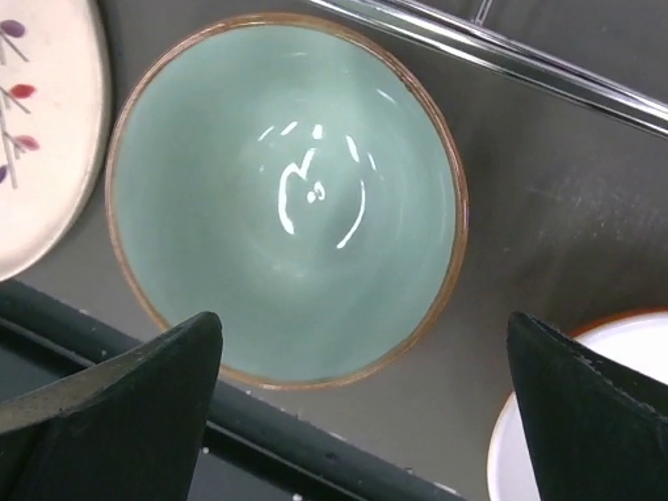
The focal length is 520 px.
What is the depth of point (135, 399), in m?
0.095
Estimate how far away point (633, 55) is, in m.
0.188
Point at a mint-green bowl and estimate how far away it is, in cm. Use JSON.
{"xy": [288, 189], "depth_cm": 20.4}
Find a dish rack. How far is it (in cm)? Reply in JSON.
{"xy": [462, 38], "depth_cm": 19.8}
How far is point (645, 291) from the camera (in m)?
0.205
